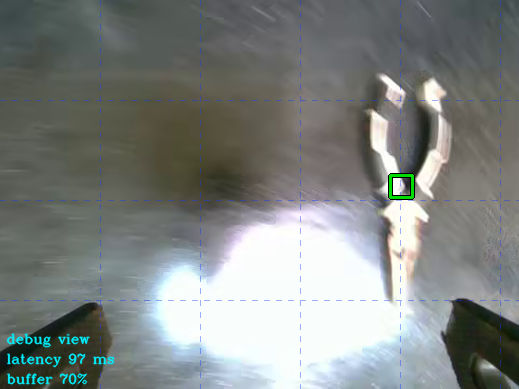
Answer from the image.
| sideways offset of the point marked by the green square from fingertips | 8.7cm right |
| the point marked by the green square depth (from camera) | 26.0cm |
